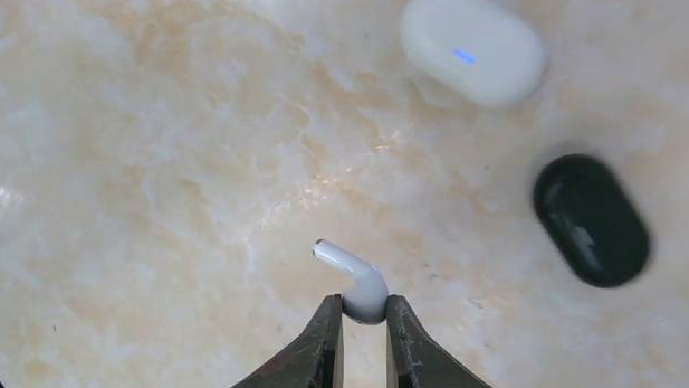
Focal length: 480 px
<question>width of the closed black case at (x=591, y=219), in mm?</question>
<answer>36mm.</answer>
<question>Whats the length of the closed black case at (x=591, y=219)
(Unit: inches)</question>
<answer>2.6in.</answer>
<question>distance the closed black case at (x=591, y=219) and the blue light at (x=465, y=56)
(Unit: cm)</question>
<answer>9.0cm.</answer>
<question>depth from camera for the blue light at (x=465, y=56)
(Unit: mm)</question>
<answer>207mm.</answer>
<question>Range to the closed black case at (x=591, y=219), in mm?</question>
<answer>214mm.</answer>
